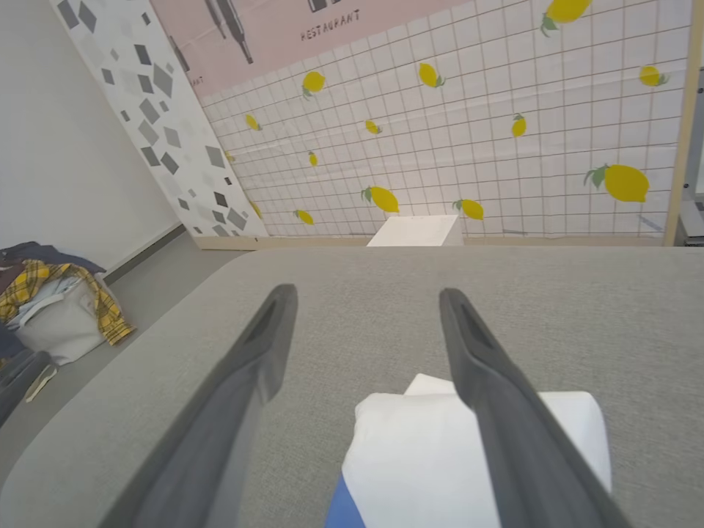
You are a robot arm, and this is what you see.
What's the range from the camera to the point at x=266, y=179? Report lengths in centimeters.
~128.3 centimeters
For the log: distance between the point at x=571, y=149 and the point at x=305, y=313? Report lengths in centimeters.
~68.6 centimeters
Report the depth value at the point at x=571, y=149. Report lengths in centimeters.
~76.2 centimeters
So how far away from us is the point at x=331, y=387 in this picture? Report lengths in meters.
~0.335 meters
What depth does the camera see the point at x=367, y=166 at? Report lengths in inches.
~41.1 inches
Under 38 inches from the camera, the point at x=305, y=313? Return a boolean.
true
